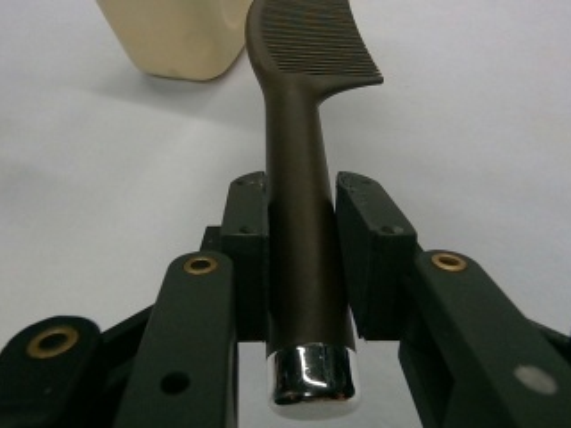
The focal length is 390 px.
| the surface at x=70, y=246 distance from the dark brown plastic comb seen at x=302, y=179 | 17.9 centimetres. |
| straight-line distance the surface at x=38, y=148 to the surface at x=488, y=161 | 29.1 centimetres. |
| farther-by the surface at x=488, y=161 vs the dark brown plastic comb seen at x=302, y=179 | 11.2 centimetres. |
